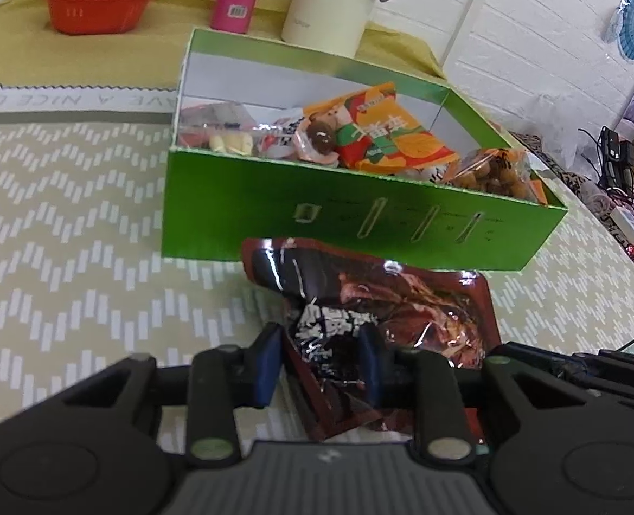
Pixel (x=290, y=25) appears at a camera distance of 577 millimetres.
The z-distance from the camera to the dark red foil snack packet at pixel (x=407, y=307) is 186 millimetres.
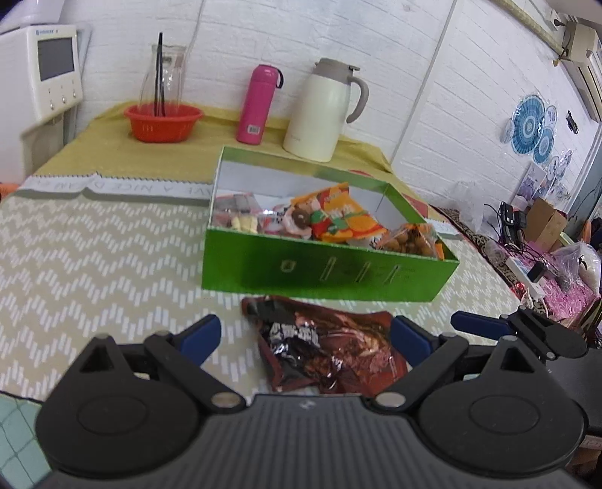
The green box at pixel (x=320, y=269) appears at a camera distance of 255 millimetres.
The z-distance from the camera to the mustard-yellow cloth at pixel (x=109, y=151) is 403 millimetres.
